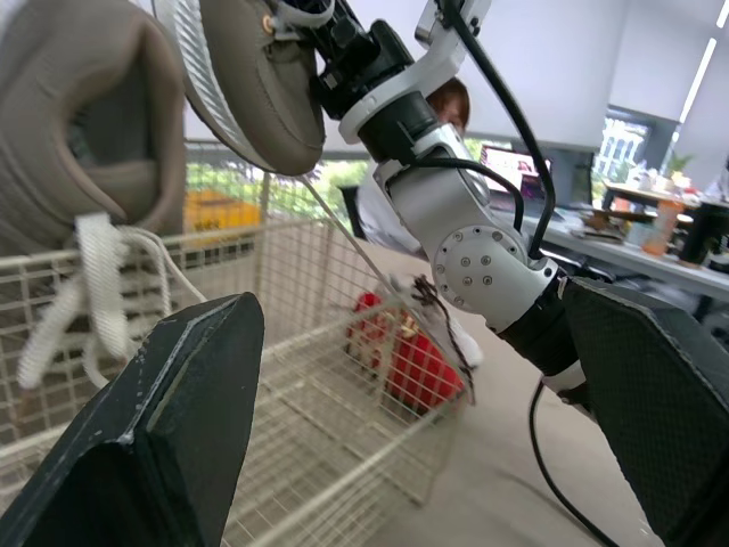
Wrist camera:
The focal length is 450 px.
Question: delta depth point 433,311 vs point 653,337? Roughly is fine.
Answer: 42 cm

Question: Say the depth of point 105,75. Roughly is fine.
Answer: 18 cm

Question: Estimate how far from the lens point 694,528 is. Roughly is fine.
Answer: 6 cm

Question: Okay, point 609,244 versus point 378,403: which one's closer to the camera?
Answer: point 378,403

Question: How far is point 426,177 from me, looking through this camera? Roughly is fine.
Answer: 26 cm

